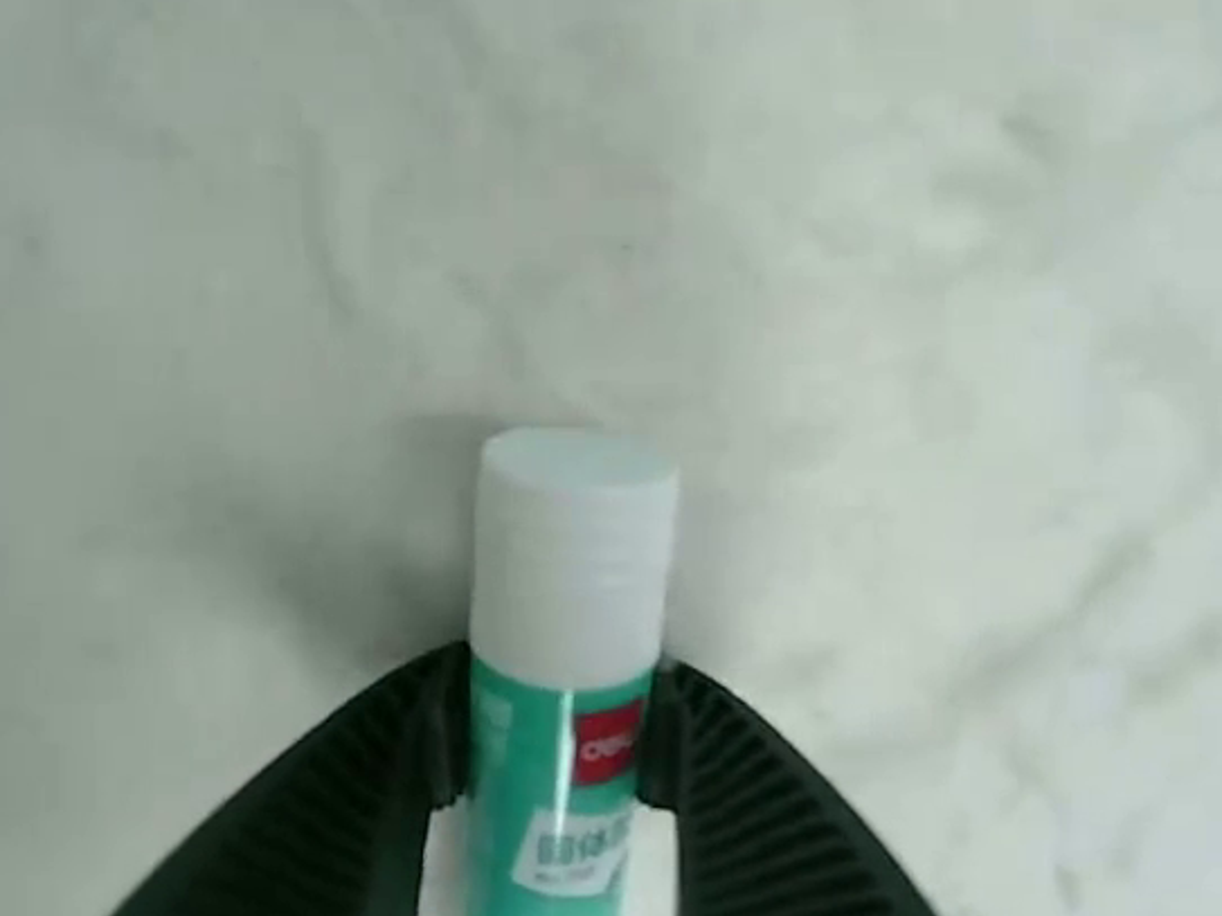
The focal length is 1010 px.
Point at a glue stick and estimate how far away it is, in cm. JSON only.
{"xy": [572, 536], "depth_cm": 10.7}
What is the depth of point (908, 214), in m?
0.12
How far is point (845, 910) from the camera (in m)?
0.09
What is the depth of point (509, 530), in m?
0.11
